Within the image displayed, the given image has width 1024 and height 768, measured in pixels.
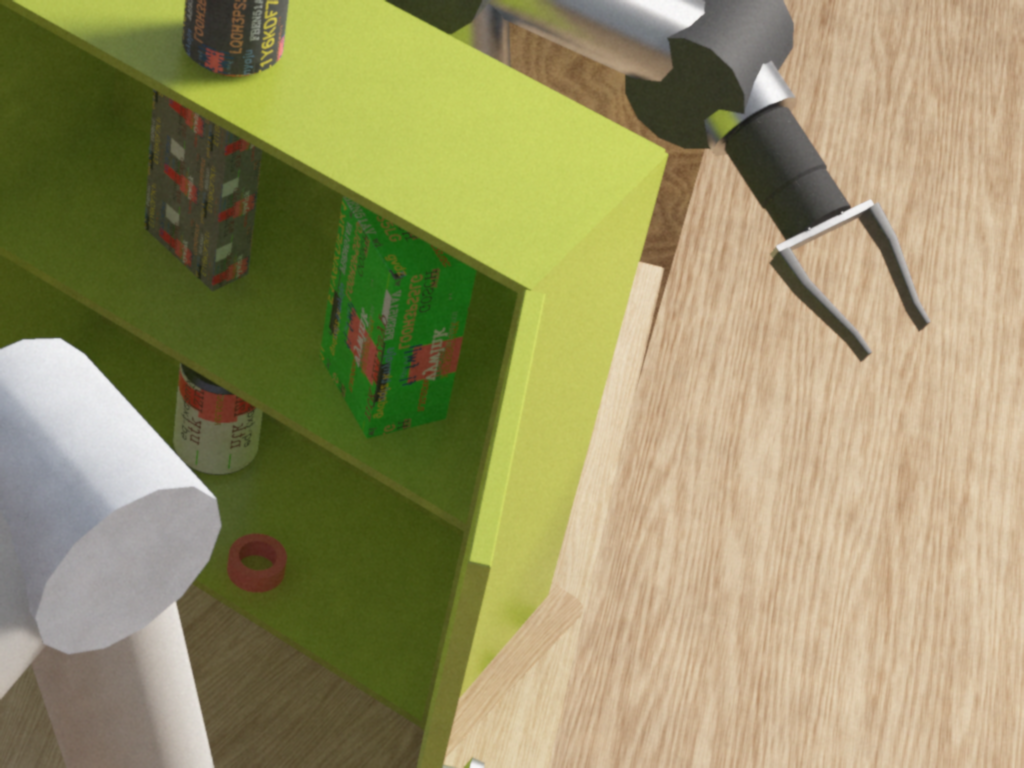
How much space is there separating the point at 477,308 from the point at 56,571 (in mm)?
848

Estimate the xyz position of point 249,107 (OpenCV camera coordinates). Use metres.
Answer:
(-0.183, -0.193, 1.669)

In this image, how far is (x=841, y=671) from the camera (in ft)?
10.275

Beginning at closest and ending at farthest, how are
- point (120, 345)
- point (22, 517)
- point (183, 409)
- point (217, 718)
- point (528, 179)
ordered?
point (22, 517) → point (528, 179) → point (217, 718) → point (183, 409) → point (120, 345)

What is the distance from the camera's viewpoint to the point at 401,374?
5.799 feet

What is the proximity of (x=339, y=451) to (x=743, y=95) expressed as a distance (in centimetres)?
44.0

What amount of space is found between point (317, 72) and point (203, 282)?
0.255 metres

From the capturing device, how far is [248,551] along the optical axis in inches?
79.59

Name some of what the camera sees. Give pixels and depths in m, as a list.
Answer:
- box (393, 322): 1.720 m

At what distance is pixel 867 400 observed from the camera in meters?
3.496

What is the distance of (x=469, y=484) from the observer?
1.790 meters

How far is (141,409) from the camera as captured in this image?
212.3 centimetres

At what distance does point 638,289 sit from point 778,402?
114.7 centimetres

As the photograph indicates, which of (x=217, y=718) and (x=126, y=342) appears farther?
(x=126, y=342)

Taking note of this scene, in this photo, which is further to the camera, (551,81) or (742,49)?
(551,81)

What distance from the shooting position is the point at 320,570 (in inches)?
79.86

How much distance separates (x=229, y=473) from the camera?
2.082m

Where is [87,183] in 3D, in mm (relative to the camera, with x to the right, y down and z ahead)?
(-347, -164, 1952)
